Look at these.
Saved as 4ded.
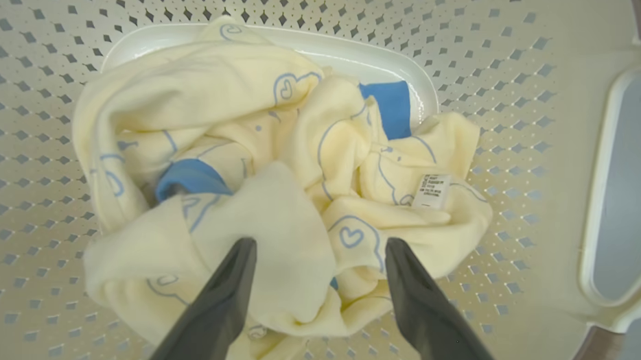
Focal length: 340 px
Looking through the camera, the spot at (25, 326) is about 135 mm away.
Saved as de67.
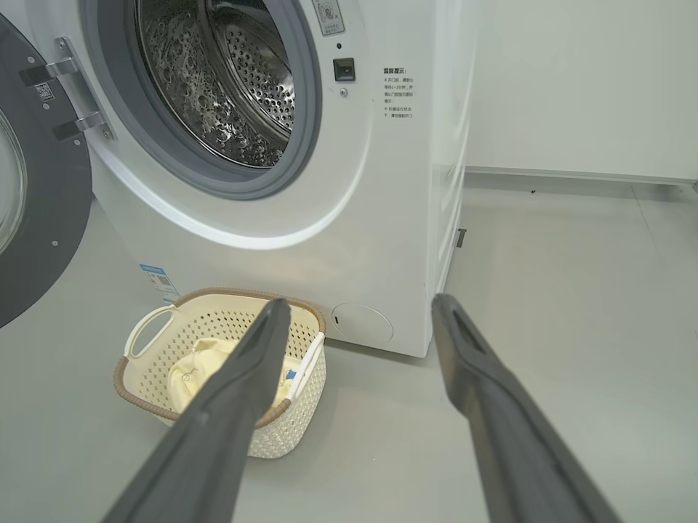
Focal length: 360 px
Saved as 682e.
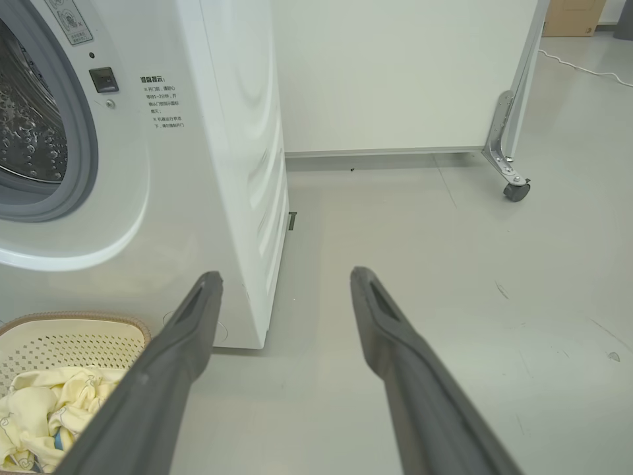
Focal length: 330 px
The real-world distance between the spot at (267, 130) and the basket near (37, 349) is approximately 538 mm.
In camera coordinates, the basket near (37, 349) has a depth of 504 mm.
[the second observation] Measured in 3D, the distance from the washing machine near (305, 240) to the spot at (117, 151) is 334 mm.
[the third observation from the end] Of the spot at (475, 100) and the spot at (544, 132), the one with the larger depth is the spot at (475, 100).
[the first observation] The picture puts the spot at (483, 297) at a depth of 167 mm.
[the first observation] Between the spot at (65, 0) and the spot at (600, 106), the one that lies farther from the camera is the spot at (65, 0).
